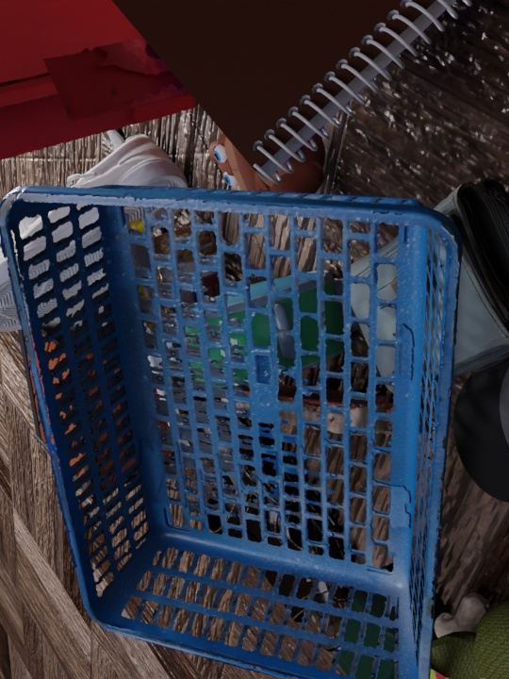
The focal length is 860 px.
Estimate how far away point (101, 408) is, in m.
0.848
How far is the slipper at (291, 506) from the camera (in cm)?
79.5
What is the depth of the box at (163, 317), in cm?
77.2
